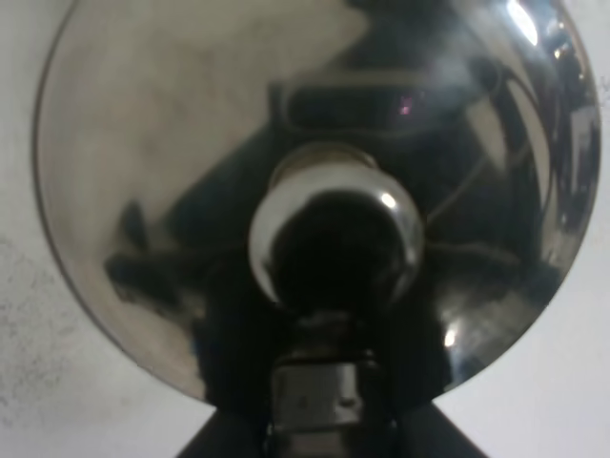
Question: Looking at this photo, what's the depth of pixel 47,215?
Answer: approximately 15.9 cm

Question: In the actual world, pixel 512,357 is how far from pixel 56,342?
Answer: approximately 15.0 cm

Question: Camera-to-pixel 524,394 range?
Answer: approximately 20.3 cm

